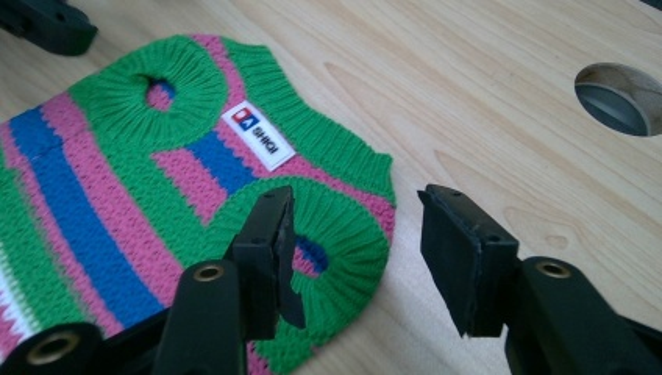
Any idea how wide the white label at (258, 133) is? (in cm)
Just about 1.4 cm.
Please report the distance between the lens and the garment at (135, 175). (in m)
Its depth is about 0.143 m.
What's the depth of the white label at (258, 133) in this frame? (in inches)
Estimated at 6.0 in.
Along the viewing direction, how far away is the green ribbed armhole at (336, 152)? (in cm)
The green ribbed armhole at (336, 152) sits about 15.0 cm away.
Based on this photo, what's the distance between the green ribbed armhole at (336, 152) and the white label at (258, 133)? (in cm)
Best guess: 3.6 cm.
